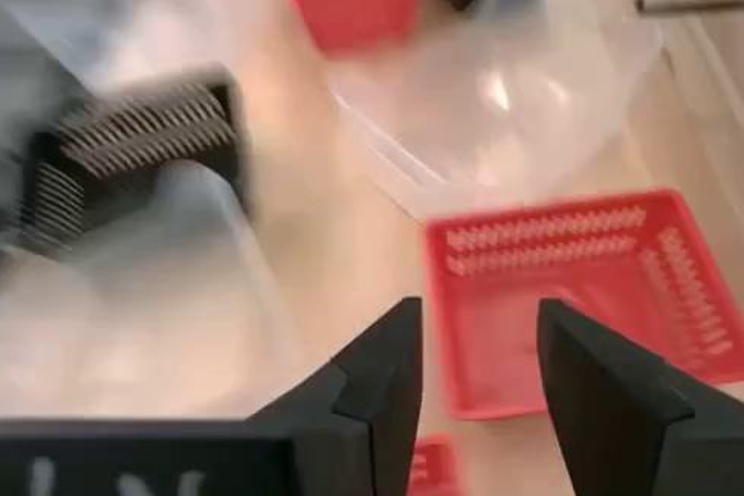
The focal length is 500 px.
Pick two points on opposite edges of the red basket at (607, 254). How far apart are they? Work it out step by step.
Physical size: about 16.2 cm
Opposite edges: (439, 324), (722, 279)
Apparent size = sqrt((722 - 439)^2 + (324 - 279)^2) = 287 px
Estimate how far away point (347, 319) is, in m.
0.312
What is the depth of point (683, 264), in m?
0.297
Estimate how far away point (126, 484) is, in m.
0.035
